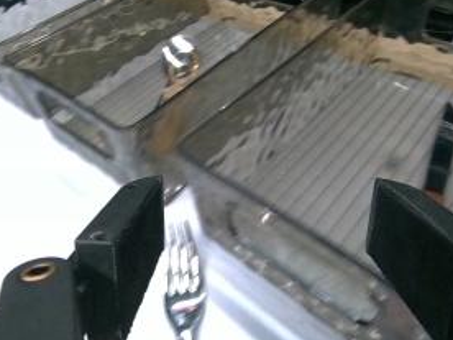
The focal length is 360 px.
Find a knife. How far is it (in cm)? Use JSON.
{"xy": [447, 130], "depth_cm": 27.6}
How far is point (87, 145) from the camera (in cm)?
26.2
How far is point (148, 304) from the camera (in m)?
0.21
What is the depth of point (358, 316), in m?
0.16
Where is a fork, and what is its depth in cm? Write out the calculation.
Position in the image: (184, 298)
Endpoints: (164, 294), (205, 296)
Size in the image = √((205 − 164)² + (296 − 294)²) = 41 px
Actual size ≈ 2.5 cm
Depth = focal length × actual size ÷ size in the image = 360 × 2.5 ÷ 41 = 22.0 cm
